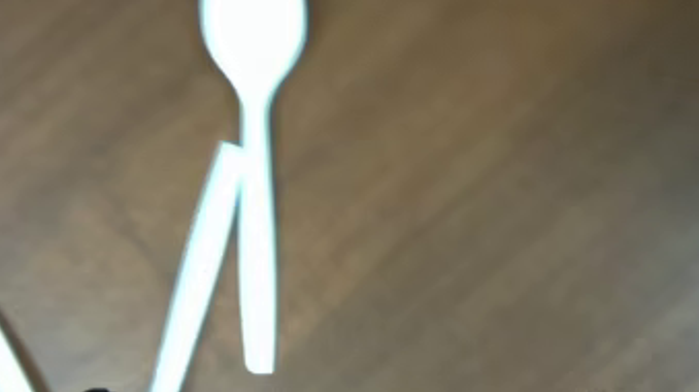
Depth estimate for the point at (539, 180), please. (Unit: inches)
9.8 inches

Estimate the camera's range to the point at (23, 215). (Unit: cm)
26.2 centimeters

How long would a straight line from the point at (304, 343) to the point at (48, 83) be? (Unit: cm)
14.4 centimeters

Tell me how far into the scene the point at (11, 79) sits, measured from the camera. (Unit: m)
0.266 meters

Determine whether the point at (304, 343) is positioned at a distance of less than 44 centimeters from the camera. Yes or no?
yes

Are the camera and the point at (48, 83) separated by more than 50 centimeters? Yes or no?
no

